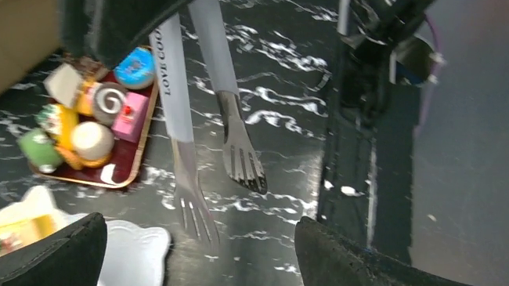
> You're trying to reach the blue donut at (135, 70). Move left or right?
left
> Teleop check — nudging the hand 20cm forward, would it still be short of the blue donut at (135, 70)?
Yep
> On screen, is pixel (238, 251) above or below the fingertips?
Below
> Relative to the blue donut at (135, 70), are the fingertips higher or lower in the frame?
Lower
